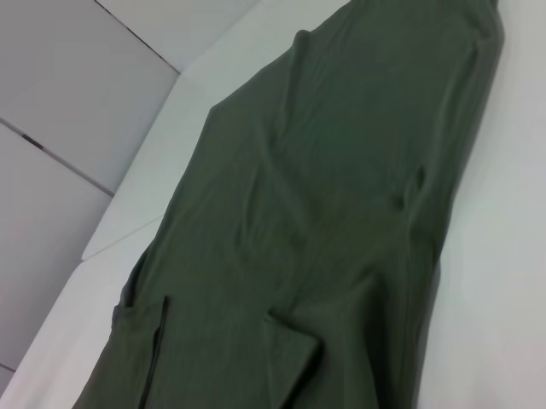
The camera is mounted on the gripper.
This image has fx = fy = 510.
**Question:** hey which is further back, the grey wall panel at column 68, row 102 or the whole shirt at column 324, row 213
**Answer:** The grey wall panel is the farther one.

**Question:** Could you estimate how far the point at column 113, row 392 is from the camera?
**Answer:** Depth: 52.5cm.

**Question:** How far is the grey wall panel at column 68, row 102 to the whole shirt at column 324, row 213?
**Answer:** Close to 87.8cm.

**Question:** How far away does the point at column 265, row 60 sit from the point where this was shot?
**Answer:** Roughly 88.3cm from the viewpoint.

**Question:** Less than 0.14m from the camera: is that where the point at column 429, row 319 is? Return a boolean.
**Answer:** False

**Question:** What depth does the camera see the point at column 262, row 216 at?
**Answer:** Roughly 52.2cm.

